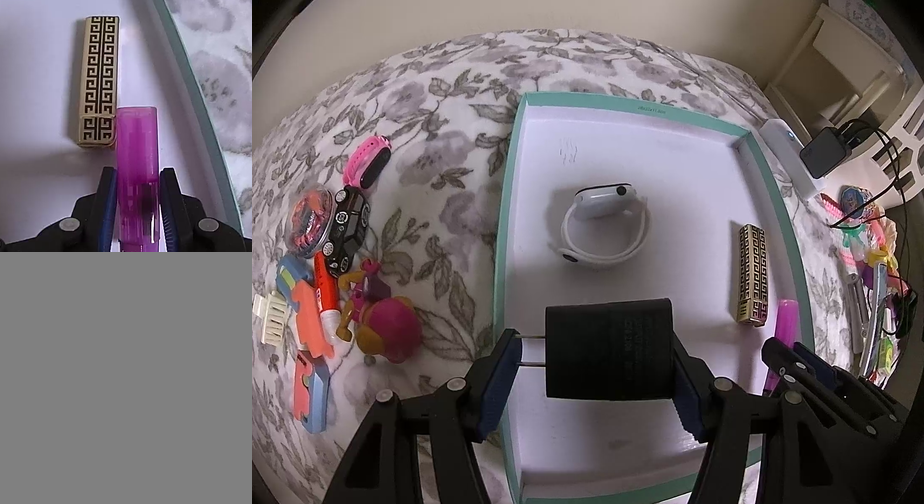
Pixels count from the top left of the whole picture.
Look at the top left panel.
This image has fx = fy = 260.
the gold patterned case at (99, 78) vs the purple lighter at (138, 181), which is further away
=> The gold patterned case
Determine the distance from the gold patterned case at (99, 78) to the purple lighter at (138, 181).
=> 6.3 centimetres
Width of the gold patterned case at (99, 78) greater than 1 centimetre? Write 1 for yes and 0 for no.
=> 1
